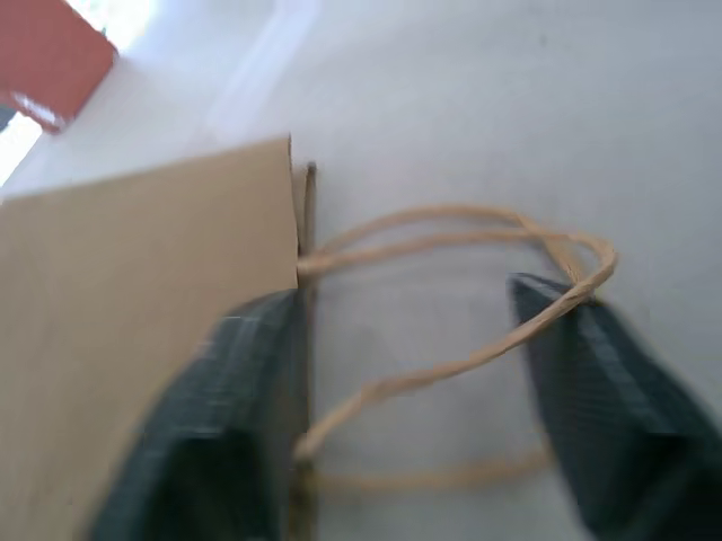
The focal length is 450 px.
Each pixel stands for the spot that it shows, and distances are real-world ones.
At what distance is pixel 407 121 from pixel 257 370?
132mm

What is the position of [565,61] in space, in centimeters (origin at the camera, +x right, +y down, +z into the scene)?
(6.8, -7.0, 14.7)

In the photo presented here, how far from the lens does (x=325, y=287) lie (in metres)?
0.144

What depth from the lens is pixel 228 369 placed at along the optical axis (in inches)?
2.51

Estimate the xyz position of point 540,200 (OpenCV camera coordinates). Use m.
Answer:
(0.050, -0.020, 0.125)

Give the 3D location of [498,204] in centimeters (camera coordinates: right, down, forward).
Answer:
(4.0, -1.9, 13.1)

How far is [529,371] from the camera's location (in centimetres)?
8.8

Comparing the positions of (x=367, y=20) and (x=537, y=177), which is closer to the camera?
(x=537, y=177)

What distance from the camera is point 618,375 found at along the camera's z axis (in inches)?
2.49

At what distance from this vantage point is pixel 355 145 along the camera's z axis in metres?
0.178

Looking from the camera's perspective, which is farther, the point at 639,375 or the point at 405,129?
the point at 405,129

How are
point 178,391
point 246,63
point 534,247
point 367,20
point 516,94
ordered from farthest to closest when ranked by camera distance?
point 246,63
point 367,20
point 516,94
point 534,247
point 178,391

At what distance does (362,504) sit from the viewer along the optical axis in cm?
10.0

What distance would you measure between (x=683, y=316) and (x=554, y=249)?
3.3cm

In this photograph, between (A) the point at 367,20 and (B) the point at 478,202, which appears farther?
(A) the point at 367,20

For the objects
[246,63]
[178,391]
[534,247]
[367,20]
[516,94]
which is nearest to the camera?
[178,391]

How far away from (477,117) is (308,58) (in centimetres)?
12.9

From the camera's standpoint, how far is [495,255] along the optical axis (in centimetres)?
12.3

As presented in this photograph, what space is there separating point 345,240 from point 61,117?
0.457 meters

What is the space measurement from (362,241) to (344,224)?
0.012 meters

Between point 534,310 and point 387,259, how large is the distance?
0.196 feet

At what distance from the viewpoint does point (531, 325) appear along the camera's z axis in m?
0.080

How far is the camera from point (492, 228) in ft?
0.421
